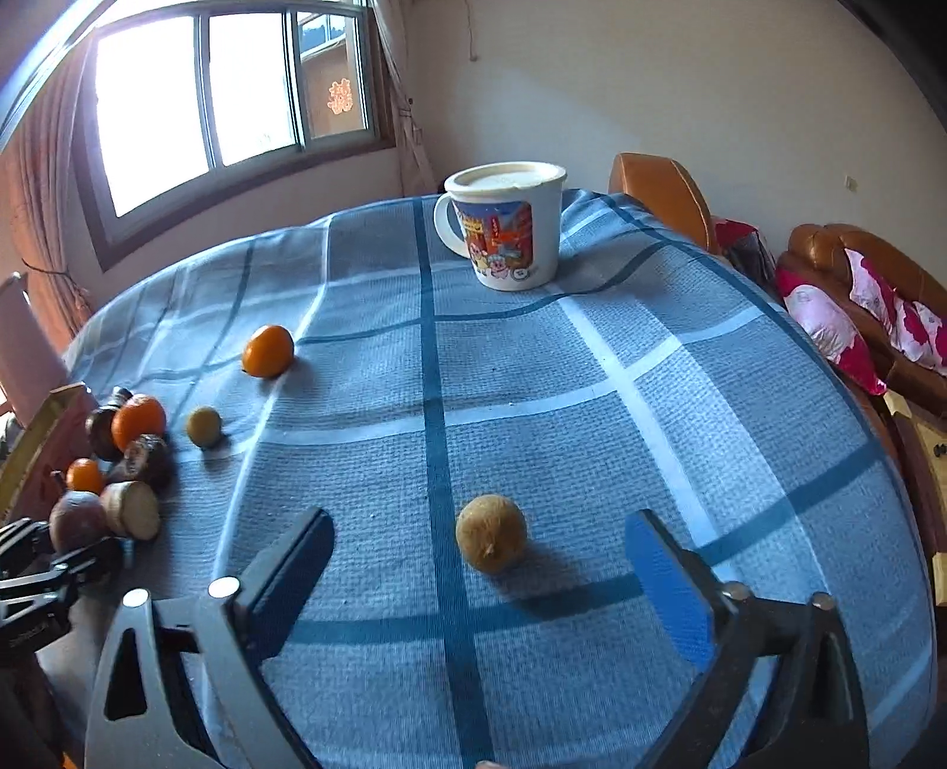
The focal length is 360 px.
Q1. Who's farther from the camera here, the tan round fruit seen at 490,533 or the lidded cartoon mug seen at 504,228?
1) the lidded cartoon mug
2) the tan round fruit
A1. 1) the lidded cartoon mug

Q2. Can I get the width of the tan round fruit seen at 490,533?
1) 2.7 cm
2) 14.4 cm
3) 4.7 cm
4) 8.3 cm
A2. 1) 2.7 cm

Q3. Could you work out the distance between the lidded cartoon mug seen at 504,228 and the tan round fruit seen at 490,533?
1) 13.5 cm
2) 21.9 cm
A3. 2) 21.9 cm

